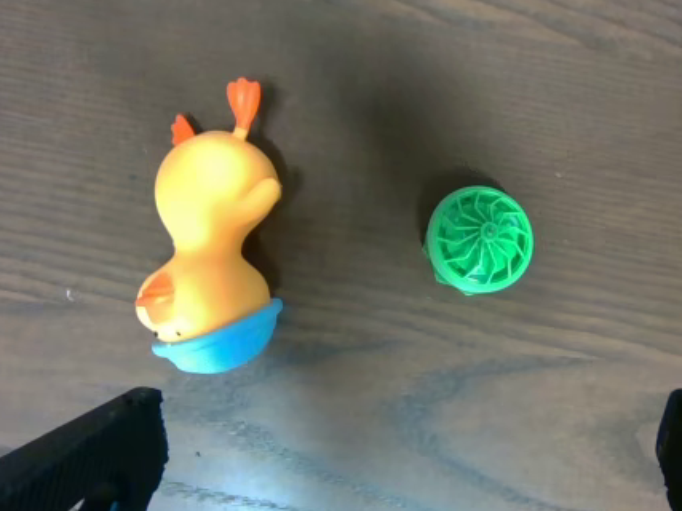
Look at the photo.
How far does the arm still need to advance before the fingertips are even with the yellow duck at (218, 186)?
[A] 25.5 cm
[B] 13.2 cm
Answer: B
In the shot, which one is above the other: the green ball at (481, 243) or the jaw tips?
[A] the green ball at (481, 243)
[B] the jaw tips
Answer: A
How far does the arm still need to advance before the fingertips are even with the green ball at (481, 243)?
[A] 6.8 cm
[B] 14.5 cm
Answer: B
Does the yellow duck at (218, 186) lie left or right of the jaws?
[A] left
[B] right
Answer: A
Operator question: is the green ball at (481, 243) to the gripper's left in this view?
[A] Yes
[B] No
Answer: B
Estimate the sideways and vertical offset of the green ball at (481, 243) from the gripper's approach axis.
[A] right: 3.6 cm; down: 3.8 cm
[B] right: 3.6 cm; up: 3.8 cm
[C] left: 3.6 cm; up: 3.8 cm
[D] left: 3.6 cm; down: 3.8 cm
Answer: A
